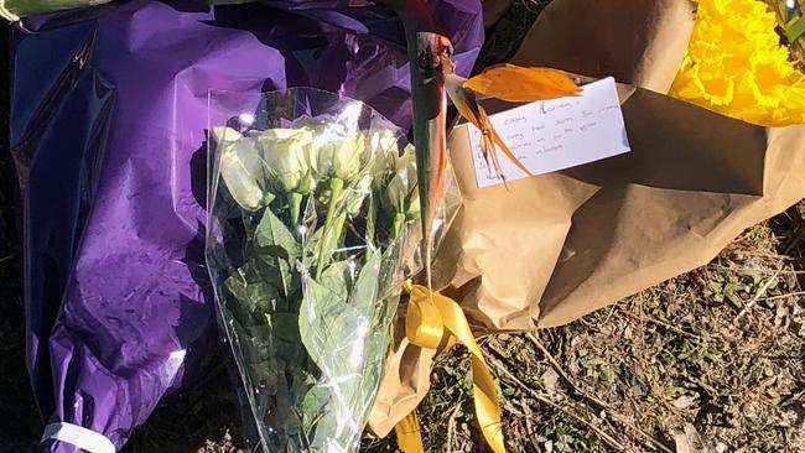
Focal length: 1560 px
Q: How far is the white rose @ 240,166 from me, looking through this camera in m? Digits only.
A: 1.40
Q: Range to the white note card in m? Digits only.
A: 1.53
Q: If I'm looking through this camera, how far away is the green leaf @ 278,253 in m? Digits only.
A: 1.37
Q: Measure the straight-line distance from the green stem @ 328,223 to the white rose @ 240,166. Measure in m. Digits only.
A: 0.10
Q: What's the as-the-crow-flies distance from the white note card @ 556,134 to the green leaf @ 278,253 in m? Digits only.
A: 0.32
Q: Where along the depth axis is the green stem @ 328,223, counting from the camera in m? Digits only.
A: 1.38
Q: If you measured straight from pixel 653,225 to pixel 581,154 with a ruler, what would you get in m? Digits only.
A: 0.10
